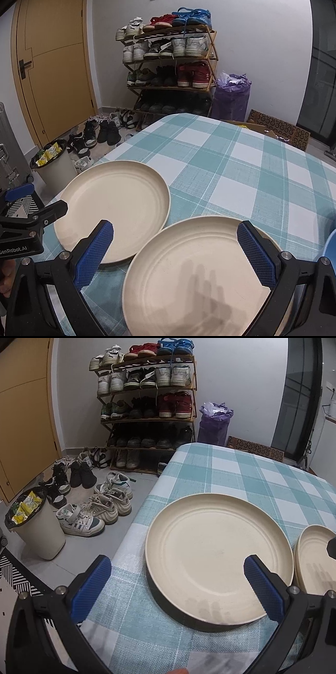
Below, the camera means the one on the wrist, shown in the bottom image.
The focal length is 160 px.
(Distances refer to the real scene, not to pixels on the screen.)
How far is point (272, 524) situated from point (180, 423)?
43.56 inches

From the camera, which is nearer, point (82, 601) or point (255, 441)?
point (82, 601)

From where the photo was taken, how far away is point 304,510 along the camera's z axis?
0.268 metres

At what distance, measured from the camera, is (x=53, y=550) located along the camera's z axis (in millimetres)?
613

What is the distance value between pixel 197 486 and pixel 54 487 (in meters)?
1.069

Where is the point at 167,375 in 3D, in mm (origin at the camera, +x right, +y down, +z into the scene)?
(-17, -750, 682)

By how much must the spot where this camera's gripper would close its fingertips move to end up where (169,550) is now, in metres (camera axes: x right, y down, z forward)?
(-0.005, 0.018, 0.064)

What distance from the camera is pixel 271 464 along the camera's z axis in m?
0.442

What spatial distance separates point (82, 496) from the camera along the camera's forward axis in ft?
3.232

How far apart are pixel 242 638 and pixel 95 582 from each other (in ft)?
0.517

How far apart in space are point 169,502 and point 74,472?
1.140 metres

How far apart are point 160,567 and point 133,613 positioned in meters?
0.063

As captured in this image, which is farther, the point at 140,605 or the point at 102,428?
the point at 102,428

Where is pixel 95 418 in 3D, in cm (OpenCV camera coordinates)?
(-71.8, -85.4, 126.1)

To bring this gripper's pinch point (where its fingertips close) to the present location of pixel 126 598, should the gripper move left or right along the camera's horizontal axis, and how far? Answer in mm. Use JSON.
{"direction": "left", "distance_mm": 55}

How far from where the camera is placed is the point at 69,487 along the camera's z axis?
102.5 cm

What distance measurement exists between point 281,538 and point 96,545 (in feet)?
2.495

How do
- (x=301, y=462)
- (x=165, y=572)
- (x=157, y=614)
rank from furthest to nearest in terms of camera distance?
(x=301, y=462)
(x=165, y=572)
(x=157, y=614)

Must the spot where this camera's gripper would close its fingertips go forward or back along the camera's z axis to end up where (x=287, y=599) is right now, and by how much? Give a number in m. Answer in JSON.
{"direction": "back", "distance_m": 0.078}

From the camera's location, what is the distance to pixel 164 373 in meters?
0.675

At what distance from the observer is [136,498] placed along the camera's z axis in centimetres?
99.1

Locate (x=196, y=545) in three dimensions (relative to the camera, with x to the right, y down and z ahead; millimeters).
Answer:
(37, 52, 203)

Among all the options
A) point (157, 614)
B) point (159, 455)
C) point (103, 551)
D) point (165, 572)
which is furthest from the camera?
point (159, 455)

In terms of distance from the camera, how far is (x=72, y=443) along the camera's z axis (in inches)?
59.29

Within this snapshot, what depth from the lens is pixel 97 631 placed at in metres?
0.115

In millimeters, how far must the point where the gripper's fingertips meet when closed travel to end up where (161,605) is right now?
73

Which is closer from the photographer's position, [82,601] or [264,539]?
[82,601]
